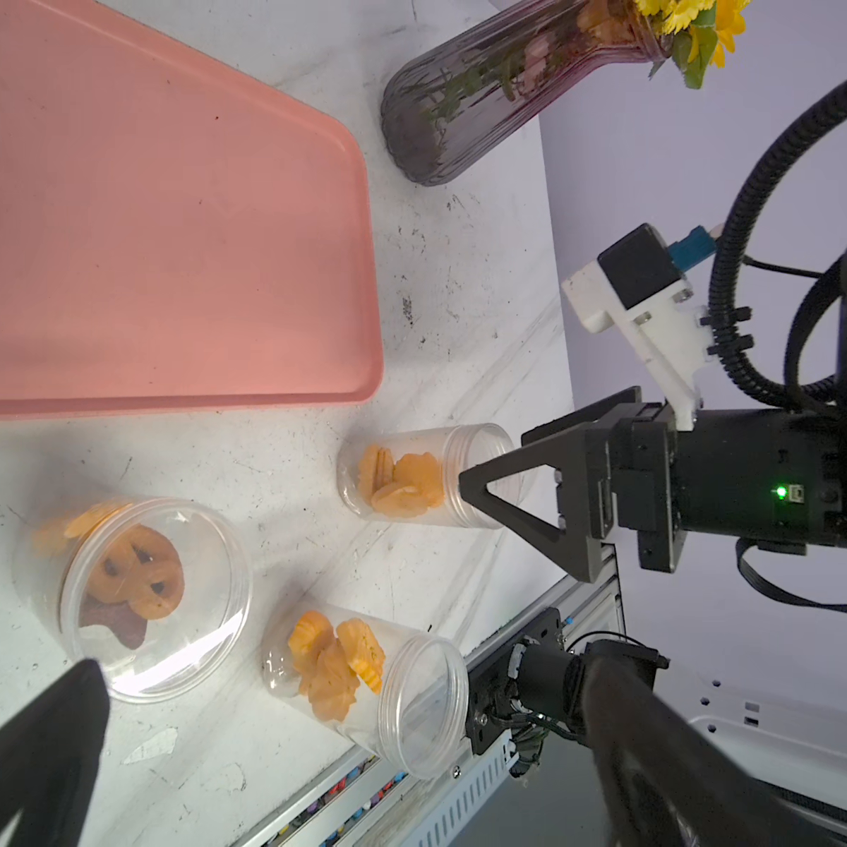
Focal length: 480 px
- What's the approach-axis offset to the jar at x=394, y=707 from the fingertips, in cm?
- approx. 9.2 cm
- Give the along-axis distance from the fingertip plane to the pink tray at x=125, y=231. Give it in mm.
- approx. 236 mm
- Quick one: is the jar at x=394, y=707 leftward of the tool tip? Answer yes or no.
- no
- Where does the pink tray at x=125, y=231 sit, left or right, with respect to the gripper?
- left
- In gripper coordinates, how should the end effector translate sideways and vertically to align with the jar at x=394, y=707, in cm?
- 2.1 cm to the right, 14.5 cm down
